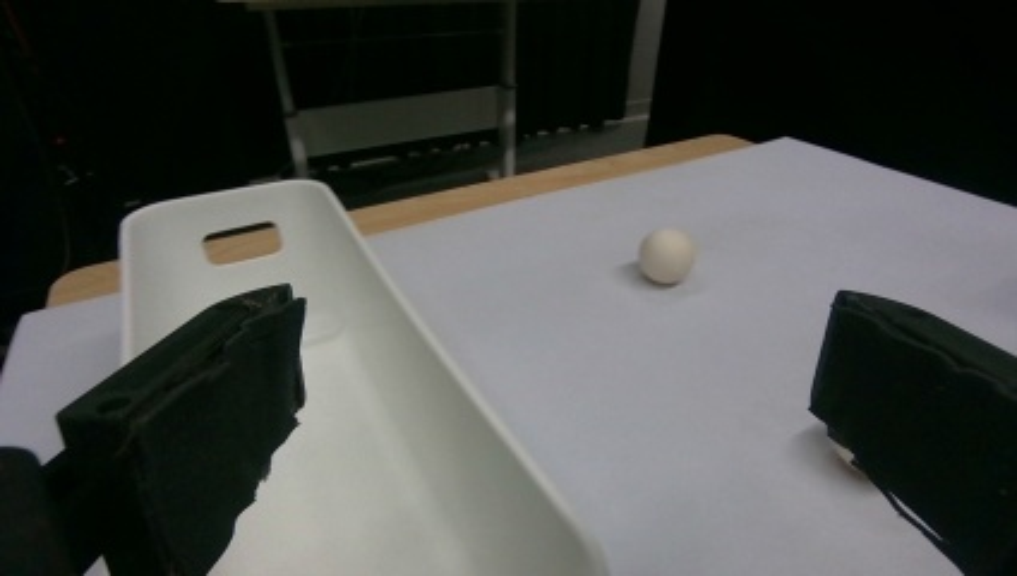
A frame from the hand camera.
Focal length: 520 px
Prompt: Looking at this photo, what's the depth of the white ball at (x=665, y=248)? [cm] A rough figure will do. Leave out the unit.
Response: 36

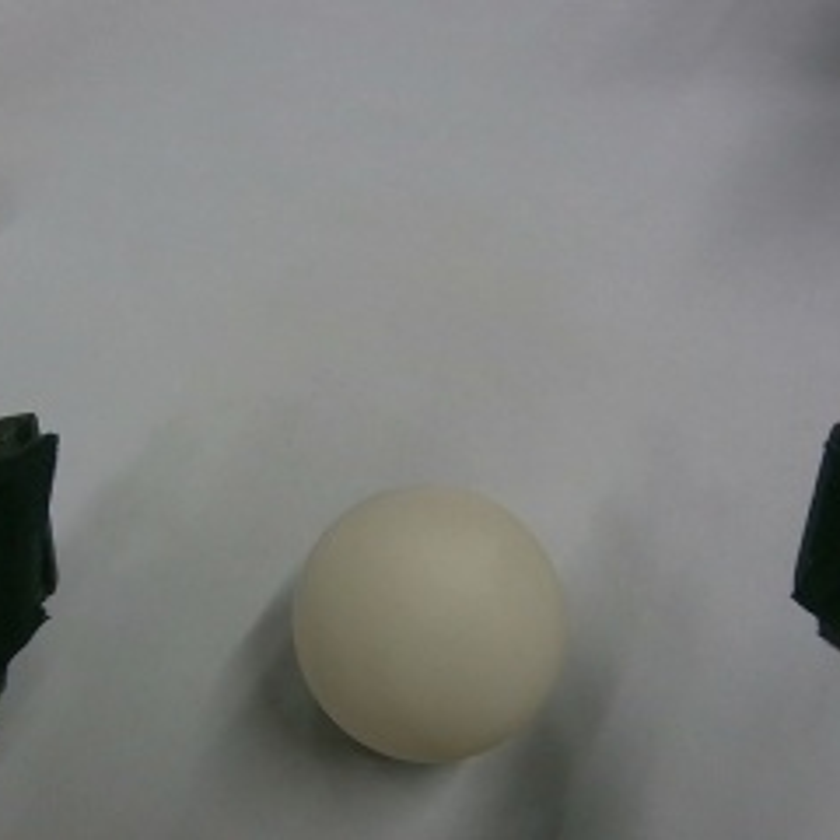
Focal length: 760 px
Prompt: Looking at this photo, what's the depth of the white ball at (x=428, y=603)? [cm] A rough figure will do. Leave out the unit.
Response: 10

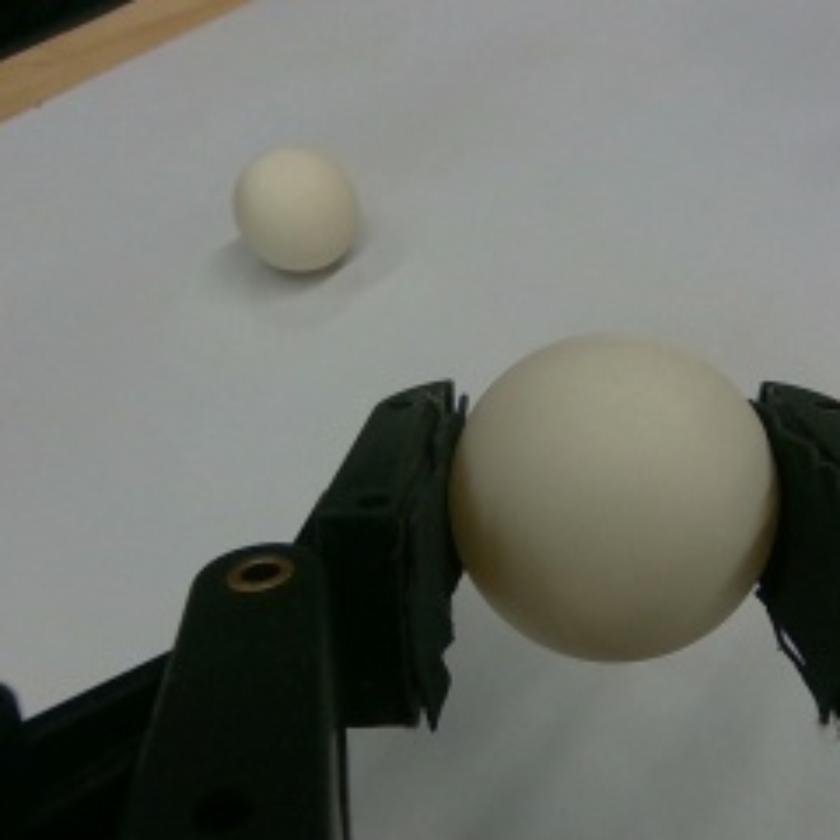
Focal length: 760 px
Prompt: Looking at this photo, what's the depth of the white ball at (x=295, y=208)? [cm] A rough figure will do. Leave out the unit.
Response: 23

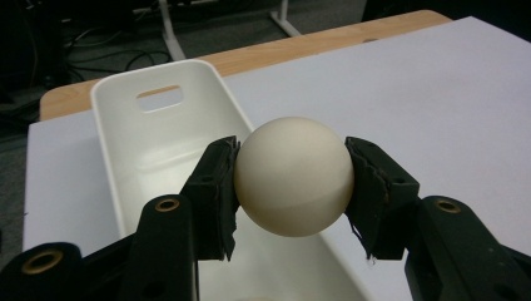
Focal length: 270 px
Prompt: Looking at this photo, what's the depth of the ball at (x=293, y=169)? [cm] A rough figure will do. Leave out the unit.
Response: 8

